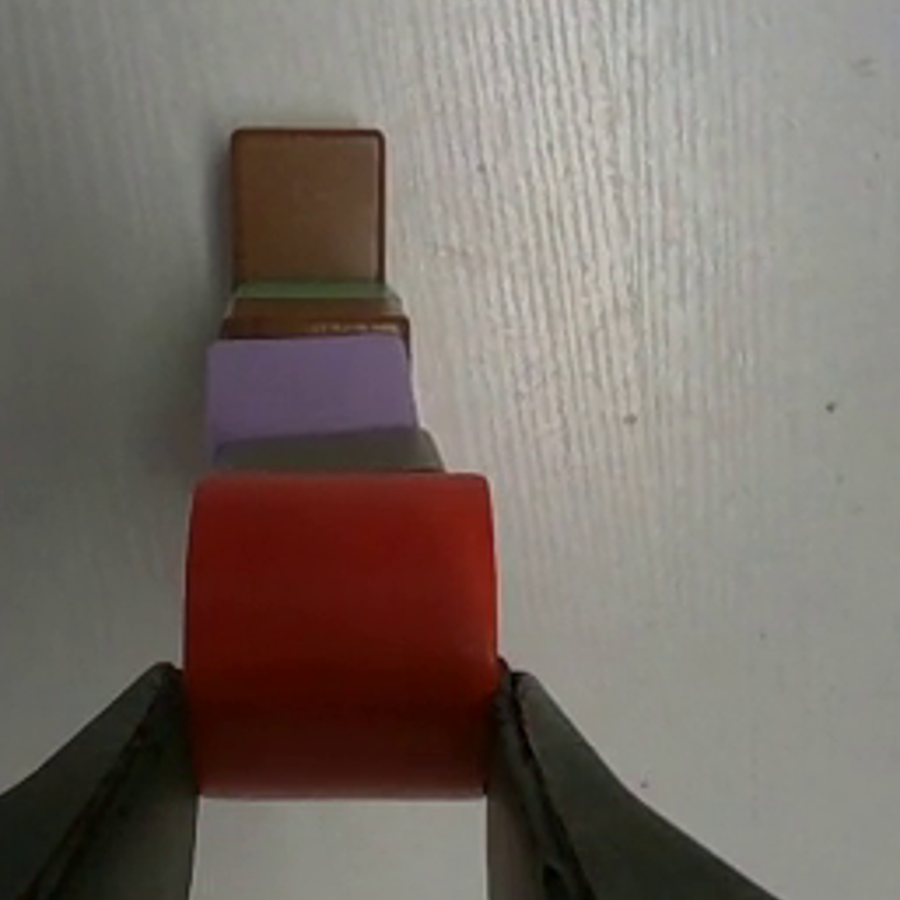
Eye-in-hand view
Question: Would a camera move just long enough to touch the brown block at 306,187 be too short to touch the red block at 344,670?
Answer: no

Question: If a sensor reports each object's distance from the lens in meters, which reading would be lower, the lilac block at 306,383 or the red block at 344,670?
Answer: the red block

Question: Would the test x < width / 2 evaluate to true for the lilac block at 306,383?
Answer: yes

